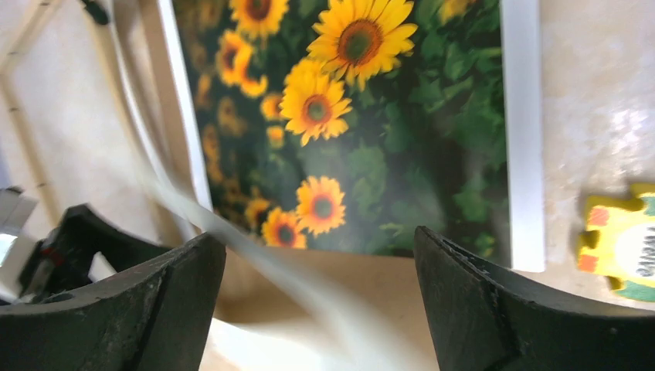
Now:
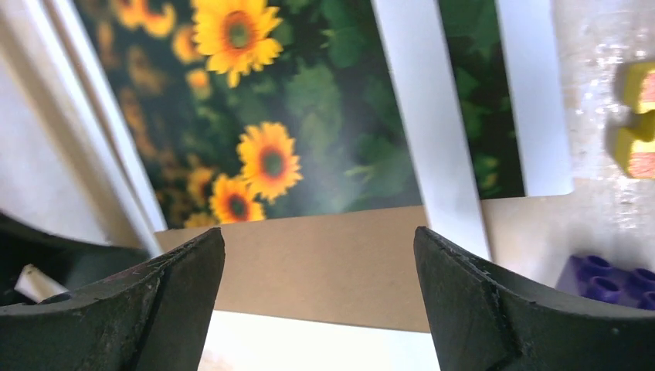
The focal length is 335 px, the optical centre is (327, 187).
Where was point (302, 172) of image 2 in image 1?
[345, 219]
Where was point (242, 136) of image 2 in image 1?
[302, 182]
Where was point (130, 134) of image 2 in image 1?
[204, 160]
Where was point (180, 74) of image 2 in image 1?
[262, 127]
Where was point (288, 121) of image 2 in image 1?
[342, 180]
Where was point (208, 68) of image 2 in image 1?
[285, 127]
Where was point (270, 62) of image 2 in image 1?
[337, 135]
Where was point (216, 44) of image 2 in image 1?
[297, 112]
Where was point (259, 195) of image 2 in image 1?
[306, 229]
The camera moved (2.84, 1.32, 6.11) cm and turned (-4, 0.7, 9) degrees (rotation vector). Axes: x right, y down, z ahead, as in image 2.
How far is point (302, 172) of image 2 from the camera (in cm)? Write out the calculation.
In image 1: (345, 219)
Lens distortion: small
Without the rotation = (345, 219) rotated by (4, -0.7, -9) degrees = (344, 193)
Shift in x = 344 − 302 = 42 px
Pixels from centre = 344 − 327 = 17 px
Depth = (focal length × move right − pixels from centre × move ahead) / shift = (335 × 2.84 − 17 × 6.11) / 42 = (951.4 − 103.87) / 42 = 847.53 / 42 = 20.2 cm
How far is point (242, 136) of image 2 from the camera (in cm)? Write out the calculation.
In image 1: (302, 182)
Lens distortion: small
Without the rotation = (302, 182) rotated by (4, -0.7, -9) degrees = (295, 163)
Shift in x = 295 − 242 = 53 px
Pixels from centre = 295 − 327 = -32 px
Depth = (focal length × move right − pixels from centre × move ahead) / shift = (335 × 2.84 − (-32) × 6.11) / 53 = (951.4 − (-195.52)) / 53 = 1146.92 / 53 = 21.6 cm
